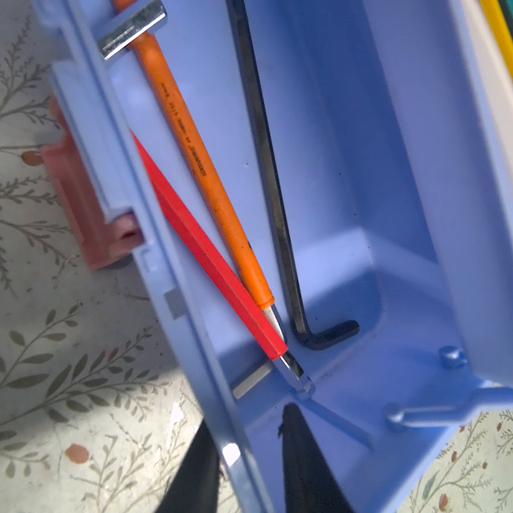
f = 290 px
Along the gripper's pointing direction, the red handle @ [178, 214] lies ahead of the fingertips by 0.063 m.
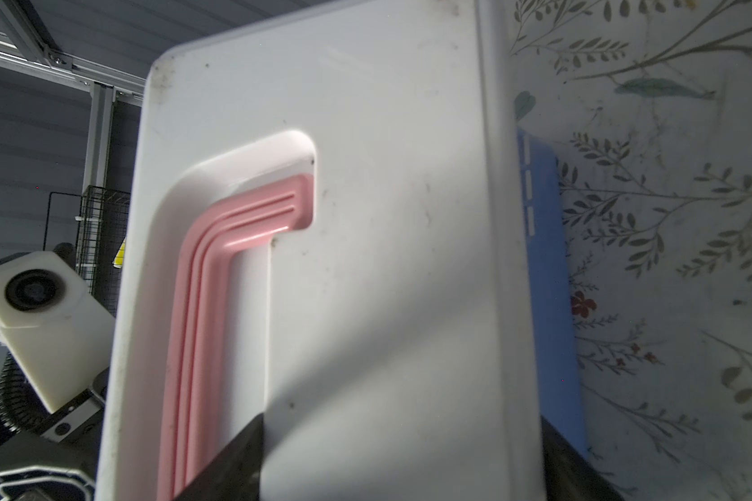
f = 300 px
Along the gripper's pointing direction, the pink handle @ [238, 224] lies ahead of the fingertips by 0.033 m.
